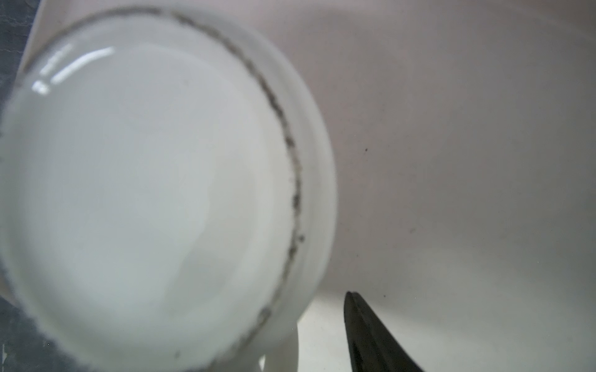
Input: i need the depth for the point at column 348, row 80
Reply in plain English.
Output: From where the picture was taken, the point at column 348, row 80 is about 4.3 in away.
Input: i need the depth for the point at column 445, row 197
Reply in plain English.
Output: From where the picture was taken, the point at column 445, row 197 is about 4.2 in away.
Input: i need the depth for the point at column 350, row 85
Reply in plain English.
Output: From where the picture was taken, the point at column 350, row 85 is about 4.3 in away.
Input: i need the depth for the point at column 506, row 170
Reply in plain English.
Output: From where the picture was taken, the point at column 506, row 170 is about 4.0 in away.
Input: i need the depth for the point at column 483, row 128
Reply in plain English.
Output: From where the picture was taken, the point at column 483, row 128 is about 4.0 in away.
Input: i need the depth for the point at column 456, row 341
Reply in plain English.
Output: From where the picture was taken, the point at column 456, row 341 is about 4.3 in away.
